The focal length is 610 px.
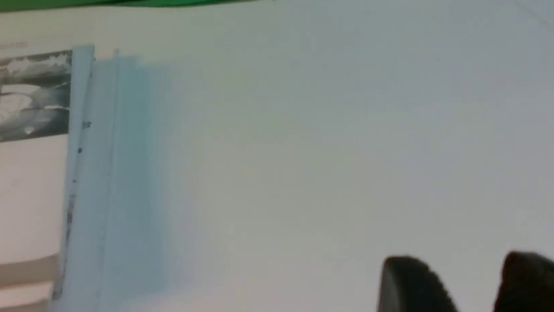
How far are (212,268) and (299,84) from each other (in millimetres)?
185

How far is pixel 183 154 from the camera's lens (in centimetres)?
38.8

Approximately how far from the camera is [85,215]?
0.34m

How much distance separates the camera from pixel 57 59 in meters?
0.44

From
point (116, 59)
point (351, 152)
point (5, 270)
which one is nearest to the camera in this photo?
point (5, 270)

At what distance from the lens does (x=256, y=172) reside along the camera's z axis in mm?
372

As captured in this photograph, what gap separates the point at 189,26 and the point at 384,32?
0.556 feet

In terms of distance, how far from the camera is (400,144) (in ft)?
1.28

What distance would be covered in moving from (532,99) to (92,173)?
294 mm

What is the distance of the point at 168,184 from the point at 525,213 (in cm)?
20.0

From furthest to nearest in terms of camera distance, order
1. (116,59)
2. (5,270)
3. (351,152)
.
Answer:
1. (116,59)
2. (351,152)
3. (5,270)

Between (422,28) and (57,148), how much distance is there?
1.028 feet

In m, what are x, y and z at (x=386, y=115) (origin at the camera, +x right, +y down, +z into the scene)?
(0.073, -0.027, 0.415)

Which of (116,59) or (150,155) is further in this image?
(116,59)

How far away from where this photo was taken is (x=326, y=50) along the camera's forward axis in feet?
1.61

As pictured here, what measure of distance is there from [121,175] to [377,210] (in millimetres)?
155

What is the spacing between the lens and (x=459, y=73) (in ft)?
1.49

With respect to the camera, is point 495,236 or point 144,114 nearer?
point 495,236

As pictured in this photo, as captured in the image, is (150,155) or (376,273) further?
(150,155)

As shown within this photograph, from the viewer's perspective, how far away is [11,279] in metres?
0.29

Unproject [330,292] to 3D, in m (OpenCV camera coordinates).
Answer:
(0.025, 0.066, 0.299)

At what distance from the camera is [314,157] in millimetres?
381

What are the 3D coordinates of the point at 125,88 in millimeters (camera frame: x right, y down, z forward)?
(-115, -51, 455)
